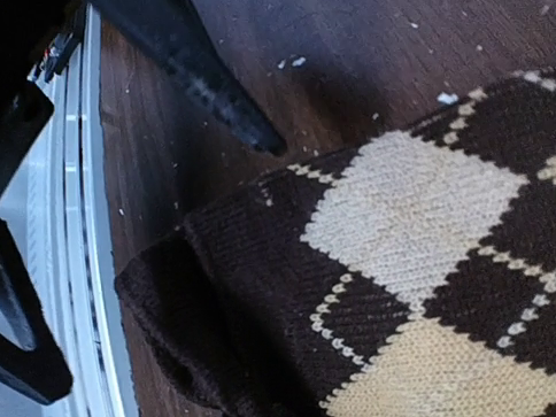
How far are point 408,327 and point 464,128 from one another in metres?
0.043

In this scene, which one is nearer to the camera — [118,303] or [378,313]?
[378,313]

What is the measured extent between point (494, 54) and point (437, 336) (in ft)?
0.212

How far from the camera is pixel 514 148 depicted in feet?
0.220

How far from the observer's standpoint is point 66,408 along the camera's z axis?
18.7 centimetres

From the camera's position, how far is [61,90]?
0.957ft

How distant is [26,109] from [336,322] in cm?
11.5

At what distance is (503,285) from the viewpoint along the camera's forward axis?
0.065 metres

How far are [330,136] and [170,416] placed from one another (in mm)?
116

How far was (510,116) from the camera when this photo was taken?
0.068 meters

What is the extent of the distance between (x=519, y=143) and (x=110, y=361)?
0.181 metres

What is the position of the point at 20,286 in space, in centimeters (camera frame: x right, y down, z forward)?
(-8.5, 2.6, 10.8)

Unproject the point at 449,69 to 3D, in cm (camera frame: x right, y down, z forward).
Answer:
(4.2, -3.4, 8.5)

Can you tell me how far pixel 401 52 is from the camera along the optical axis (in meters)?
0.095

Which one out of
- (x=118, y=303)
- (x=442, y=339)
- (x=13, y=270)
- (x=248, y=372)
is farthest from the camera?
(x=118, y=303)

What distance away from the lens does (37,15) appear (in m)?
0.085

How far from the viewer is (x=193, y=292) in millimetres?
104

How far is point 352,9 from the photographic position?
0.350 feet

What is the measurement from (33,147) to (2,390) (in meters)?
0.264

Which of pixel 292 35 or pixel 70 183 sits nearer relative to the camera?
pixel 292 35

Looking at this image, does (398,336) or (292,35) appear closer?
(398,336)

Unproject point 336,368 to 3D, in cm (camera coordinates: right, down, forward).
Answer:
(1.3, 3.6, 8.3)

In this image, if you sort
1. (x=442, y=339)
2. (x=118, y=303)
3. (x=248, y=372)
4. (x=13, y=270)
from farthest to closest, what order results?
(x=118, y=303), (x=13, y=270), (x=248, y=372), (x=442, y=339)
